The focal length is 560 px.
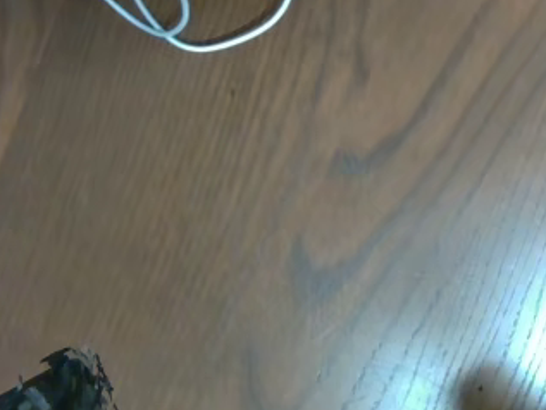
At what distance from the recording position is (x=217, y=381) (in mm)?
359

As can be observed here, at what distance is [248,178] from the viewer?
34.2cm

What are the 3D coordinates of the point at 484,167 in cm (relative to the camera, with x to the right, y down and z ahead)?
(12.6, -2.2, 31.8)

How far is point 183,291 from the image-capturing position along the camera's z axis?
356 millimetres

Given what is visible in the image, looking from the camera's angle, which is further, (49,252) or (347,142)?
(49,252)

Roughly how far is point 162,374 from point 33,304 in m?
0.09

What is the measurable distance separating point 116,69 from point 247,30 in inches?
3.20

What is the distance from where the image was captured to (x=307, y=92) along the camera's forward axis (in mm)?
330

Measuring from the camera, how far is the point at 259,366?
353 mm

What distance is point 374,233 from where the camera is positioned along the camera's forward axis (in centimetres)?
33.3

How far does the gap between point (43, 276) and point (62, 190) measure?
0.181 feet

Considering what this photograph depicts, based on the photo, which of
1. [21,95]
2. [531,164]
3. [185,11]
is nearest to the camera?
[531,164]

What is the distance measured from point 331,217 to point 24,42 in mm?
208

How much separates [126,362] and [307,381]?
114 millimetres

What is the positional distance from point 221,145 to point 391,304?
140 mm

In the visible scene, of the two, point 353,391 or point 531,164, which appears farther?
point 353,391

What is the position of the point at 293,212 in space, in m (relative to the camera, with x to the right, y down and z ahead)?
(0.014, 0.005, 0.339)

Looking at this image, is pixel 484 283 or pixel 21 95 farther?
pixel 21 95

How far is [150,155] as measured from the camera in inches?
13.79

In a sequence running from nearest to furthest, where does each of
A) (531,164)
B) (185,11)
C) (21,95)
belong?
(531,164) < (185,11) < (21,95)

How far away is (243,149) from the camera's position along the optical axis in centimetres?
34.0

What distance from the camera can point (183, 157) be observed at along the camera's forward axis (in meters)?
0.35

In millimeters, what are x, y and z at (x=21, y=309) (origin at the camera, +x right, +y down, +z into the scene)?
(-153, 65, 375)
